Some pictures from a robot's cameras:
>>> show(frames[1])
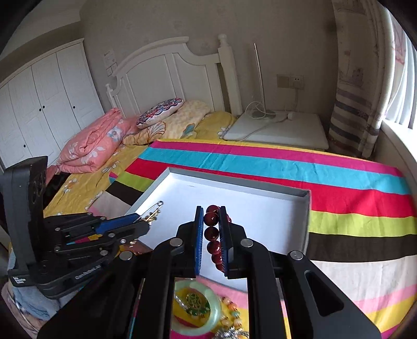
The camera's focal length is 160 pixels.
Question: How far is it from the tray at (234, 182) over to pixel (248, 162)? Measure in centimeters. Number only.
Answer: 9.1

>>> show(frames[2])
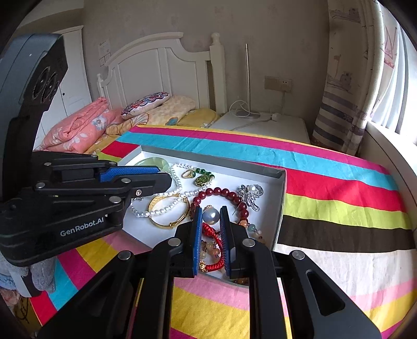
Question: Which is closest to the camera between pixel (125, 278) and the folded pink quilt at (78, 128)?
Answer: pixel (125, 278)

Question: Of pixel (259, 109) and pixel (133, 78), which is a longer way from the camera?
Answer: pixel (133, 78)

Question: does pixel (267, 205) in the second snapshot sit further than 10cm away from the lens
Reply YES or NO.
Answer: YES

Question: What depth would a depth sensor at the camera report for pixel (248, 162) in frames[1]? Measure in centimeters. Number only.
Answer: 35.5

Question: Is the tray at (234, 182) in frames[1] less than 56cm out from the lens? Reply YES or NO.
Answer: YES

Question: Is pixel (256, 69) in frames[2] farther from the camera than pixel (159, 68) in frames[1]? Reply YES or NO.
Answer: NO

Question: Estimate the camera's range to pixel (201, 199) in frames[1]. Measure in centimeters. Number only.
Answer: 29.4

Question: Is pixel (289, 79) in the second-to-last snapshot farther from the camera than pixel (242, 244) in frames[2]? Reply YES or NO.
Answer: YES

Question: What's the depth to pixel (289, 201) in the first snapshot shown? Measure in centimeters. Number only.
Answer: 24.2

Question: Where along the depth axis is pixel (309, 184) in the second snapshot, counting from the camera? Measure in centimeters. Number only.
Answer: 23.1

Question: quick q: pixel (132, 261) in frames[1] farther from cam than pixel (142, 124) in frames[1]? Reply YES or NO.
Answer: NO

